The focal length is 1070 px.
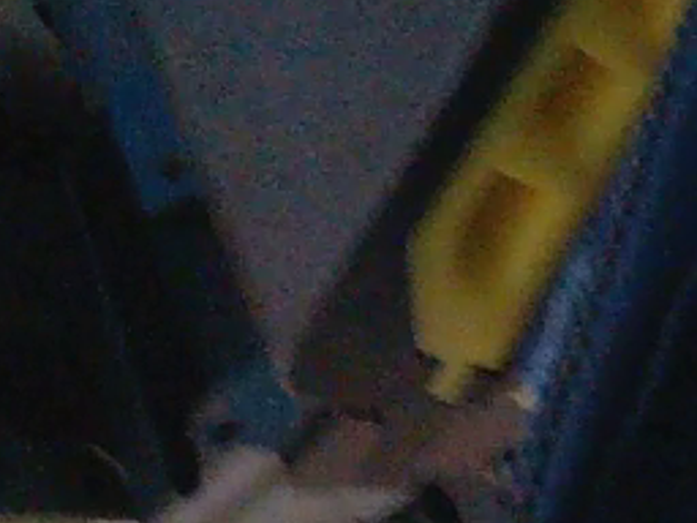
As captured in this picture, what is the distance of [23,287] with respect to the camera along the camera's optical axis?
91 mm

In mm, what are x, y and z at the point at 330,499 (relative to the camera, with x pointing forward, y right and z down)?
(87, -1, 20)

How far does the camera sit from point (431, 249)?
0.077 metres

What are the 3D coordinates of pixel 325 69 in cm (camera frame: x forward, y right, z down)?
(7.8, -0.1, -1.4)

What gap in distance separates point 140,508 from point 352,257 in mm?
30

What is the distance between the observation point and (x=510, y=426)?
0.098 m

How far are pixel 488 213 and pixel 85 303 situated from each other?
0.037 metres

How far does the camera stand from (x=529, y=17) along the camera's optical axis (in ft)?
0.235

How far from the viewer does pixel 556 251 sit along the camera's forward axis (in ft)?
0.276

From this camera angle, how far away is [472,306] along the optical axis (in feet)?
0.270

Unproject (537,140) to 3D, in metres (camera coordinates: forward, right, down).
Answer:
(0.078, 0.014, -0.009)

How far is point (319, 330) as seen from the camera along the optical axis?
0.076 m

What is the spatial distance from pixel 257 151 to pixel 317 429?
21 millimetres

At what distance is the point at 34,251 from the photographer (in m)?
0.095

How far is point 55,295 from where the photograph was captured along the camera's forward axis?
0.306ft
